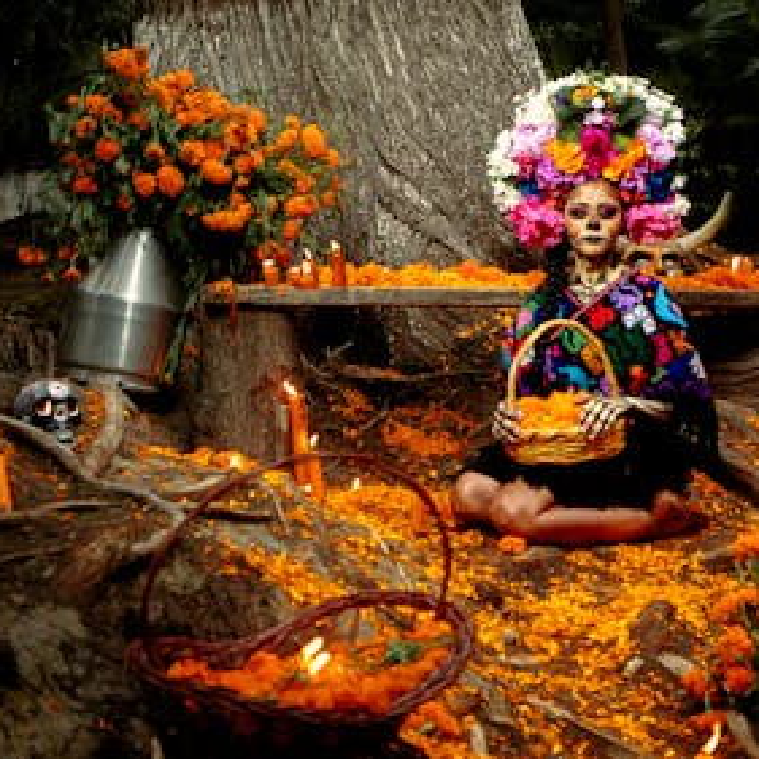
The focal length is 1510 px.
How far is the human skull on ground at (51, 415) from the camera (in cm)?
609.4
